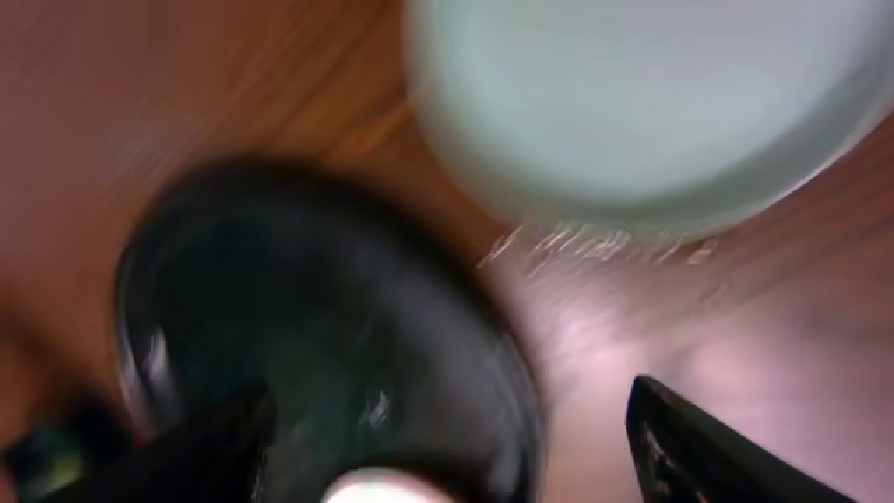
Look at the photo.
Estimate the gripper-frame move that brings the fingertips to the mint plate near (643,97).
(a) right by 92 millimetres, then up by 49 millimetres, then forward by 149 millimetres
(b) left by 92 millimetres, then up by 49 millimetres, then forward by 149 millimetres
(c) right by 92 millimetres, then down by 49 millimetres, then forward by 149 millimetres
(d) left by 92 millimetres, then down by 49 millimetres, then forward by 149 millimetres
a
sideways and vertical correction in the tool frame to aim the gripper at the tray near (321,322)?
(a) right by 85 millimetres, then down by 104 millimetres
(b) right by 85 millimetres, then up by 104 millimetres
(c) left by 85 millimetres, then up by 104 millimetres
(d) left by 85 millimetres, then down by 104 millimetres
d
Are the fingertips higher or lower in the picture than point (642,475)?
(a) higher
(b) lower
a
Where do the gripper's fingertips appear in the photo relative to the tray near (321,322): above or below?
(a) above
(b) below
b
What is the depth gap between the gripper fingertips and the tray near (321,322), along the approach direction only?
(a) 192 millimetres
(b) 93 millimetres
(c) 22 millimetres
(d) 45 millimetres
a
